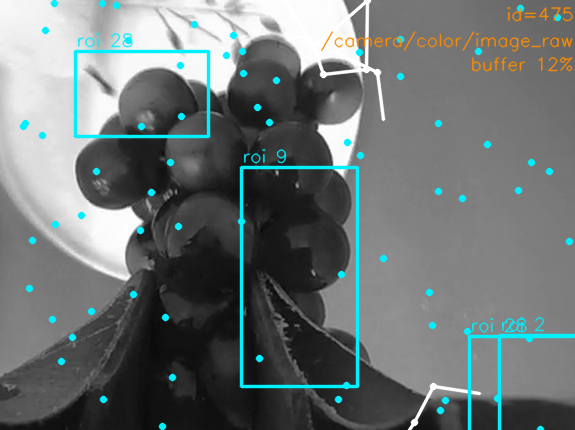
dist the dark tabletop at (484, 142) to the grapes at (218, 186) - 20.6 centimeters
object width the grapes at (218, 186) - 2.1 centimeters
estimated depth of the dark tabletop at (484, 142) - 29.6 centimeters
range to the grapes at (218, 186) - 14.4 centimeters
